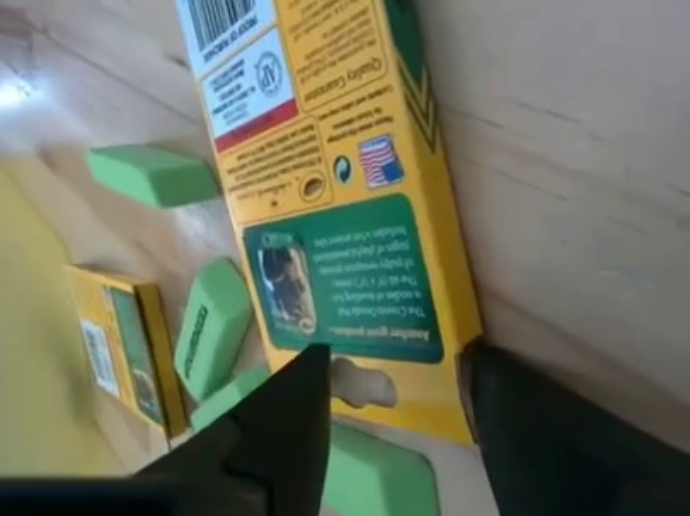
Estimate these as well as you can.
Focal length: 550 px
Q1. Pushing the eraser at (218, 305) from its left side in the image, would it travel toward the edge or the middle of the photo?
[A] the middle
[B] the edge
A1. A

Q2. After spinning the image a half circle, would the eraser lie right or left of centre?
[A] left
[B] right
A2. B

